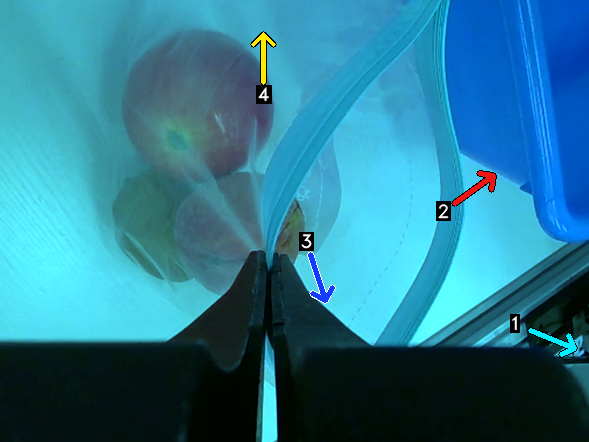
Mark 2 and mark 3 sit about seven inches from each other.
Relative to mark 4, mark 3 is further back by four inches.
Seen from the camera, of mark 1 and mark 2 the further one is mark 1.
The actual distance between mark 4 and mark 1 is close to twenty inches.
